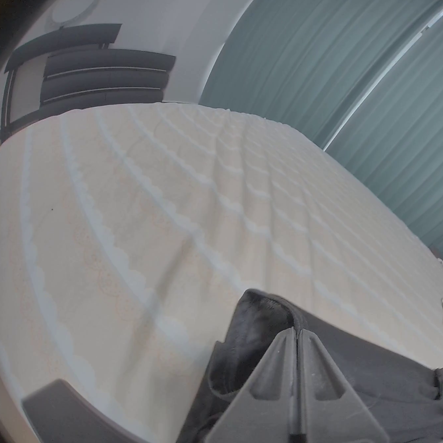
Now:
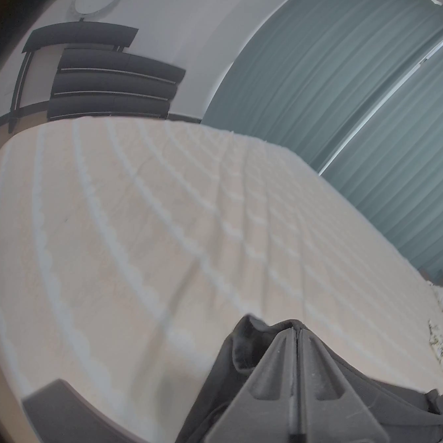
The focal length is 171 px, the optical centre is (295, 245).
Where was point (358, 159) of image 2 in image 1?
[363, 133]
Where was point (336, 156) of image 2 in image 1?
[339, 131]
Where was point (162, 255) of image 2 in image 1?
[151, 235]
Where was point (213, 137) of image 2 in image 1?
[208, 115]
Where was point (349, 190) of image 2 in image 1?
[355, 166]
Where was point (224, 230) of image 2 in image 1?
[221, 205]
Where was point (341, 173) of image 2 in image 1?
[346, 149]
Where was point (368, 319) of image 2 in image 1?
[382, 298]
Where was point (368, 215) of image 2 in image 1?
[375, 191]
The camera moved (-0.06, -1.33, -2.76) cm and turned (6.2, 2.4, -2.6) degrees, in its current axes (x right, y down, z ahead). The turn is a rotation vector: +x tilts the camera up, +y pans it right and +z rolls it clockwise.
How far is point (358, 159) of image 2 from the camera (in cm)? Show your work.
Same point in image 1: (363, 133)
Lens distortion: too large to triangulate
Depth: about 135.8 cm
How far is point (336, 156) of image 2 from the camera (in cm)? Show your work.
Same point in image 1: (339, 131)
Lens distortion: too large to triangulate
Depth: about 139.9 cm
